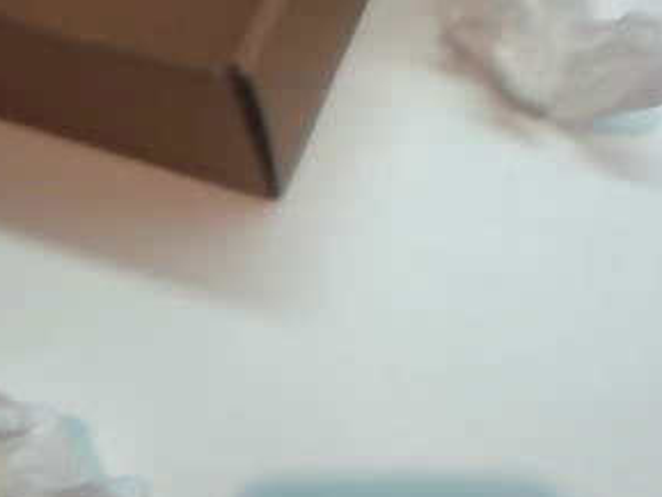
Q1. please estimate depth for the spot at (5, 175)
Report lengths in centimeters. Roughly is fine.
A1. 29 cm

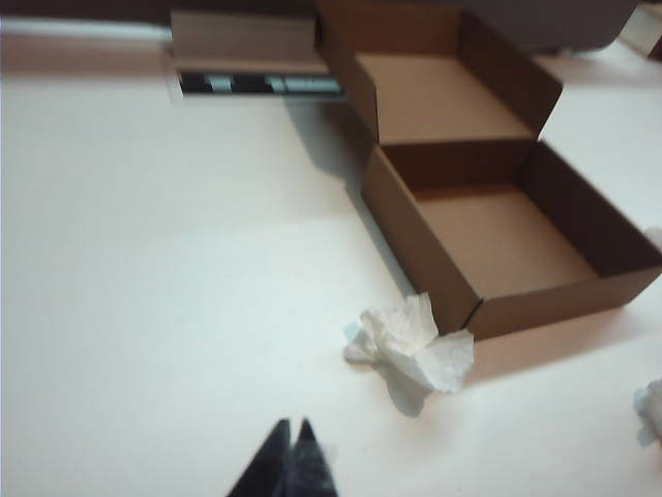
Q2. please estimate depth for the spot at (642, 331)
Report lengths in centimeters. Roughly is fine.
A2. 42 cm

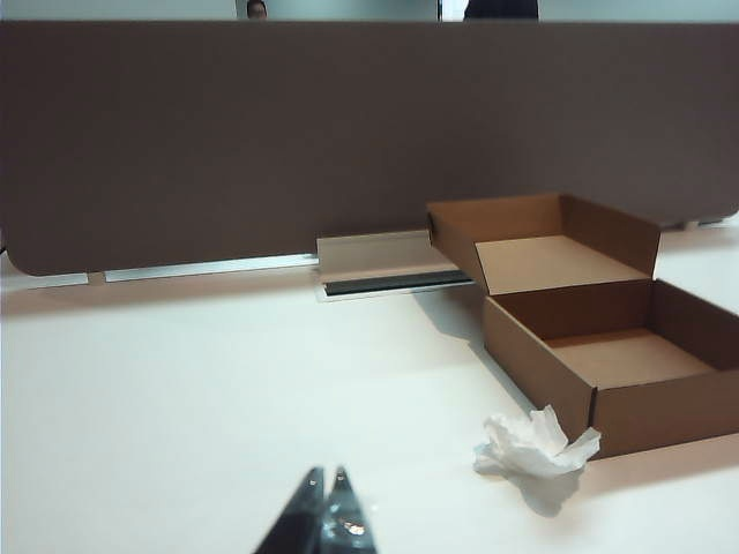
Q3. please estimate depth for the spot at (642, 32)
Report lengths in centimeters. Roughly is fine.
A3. 77 cm

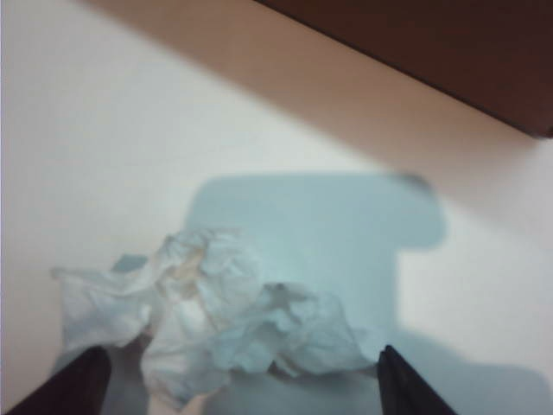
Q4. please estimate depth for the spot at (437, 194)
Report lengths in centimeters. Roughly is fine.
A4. 13 cm

